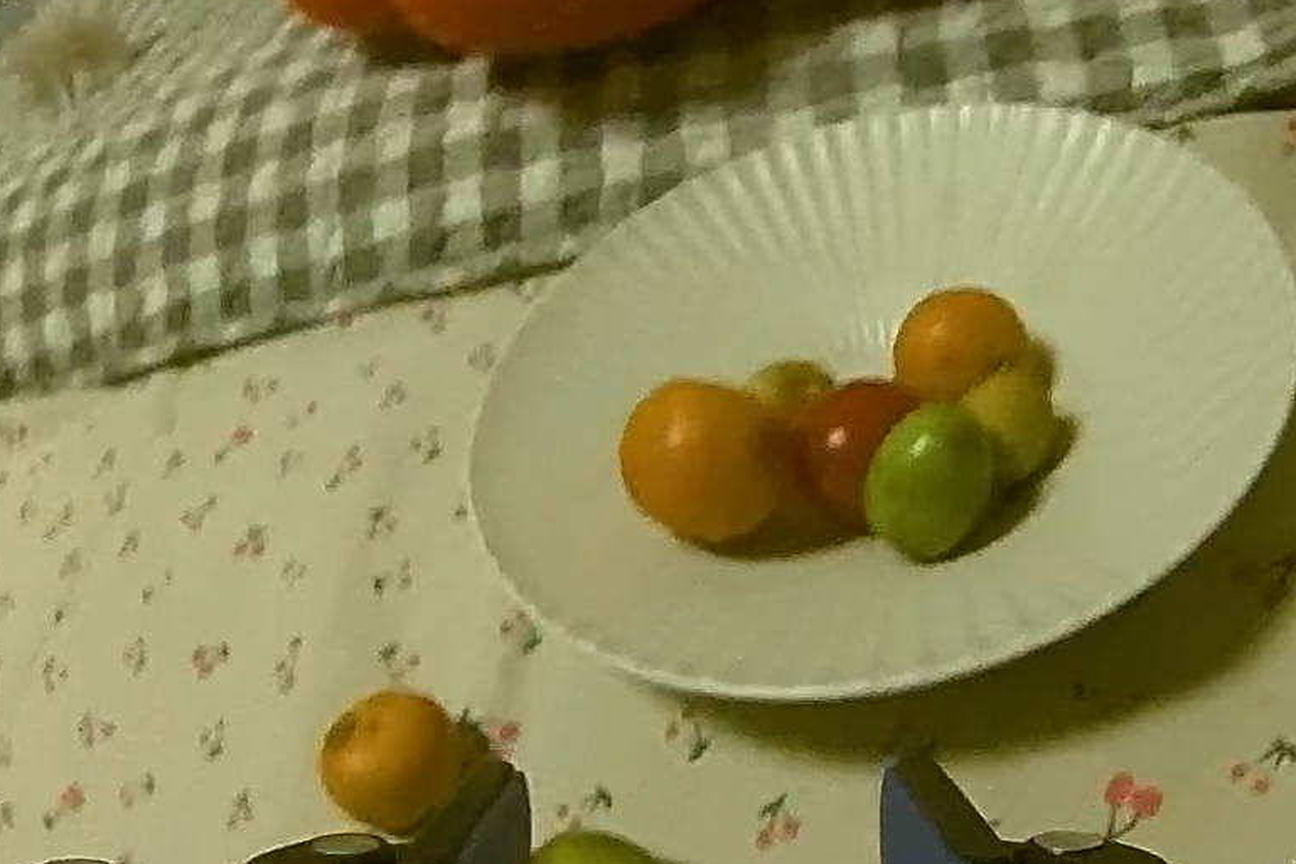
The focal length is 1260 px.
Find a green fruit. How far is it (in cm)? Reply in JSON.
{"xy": [934, 467], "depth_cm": 27.3}
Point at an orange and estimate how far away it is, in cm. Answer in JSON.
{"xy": [700, 452], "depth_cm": 28.8}
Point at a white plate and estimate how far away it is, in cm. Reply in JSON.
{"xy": [1129, 253], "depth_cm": 32.0}
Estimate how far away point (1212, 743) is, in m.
0.24
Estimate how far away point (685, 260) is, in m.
0.38
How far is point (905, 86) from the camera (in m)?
0.40
